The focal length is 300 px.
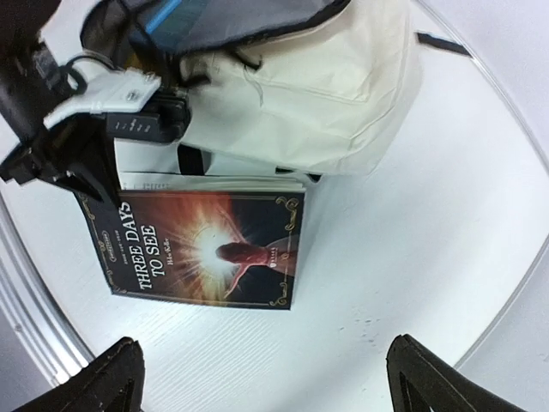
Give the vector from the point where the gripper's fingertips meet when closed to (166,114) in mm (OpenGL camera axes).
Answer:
(-64, 108, -74)

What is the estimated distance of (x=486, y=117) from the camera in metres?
0.357

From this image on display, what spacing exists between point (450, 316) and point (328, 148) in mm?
283

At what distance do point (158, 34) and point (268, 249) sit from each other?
0.269 meters

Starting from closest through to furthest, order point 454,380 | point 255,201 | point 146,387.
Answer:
1. point 454,380
2. point 255,201
3. point 146,387

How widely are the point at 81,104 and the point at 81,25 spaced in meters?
0.374

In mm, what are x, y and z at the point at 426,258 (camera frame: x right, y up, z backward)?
(200, -66, -334)

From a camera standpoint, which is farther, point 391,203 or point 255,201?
point 391,203

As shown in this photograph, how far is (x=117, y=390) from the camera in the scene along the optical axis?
7.1cm

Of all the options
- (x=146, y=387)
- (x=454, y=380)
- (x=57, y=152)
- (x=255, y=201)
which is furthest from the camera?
(x=146, y=387)

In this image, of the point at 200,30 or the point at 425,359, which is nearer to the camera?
the point at 425,359

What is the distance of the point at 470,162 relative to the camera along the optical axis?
0.349 m

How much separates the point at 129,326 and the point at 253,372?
6.41 inches

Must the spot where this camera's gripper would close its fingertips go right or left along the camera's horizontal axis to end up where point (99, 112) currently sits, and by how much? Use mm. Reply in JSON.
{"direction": "left", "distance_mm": 106}

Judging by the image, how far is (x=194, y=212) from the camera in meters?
0.251

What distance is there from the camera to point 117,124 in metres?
0.162

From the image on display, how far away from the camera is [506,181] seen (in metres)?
0.347

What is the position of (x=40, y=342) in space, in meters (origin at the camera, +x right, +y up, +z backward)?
(-0.320, -0.190, -0.300)

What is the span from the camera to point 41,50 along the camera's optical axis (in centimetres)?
14.2

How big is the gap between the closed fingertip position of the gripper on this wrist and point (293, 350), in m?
0.258

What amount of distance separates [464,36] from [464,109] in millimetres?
163

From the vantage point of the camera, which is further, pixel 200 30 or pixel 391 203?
pixel 391 203

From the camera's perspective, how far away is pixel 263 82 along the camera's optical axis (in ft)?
0.843

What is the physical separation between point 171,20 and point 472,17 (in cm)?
46.6

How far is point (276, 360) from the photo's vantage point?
320mm

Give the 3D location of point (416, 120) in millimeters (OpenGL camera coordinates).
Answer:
(199, 116, -353)

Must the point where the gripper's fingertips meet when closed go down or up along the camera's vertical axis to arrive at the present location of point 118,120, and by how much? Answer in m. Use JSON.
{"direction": "up", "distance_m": 0.104}
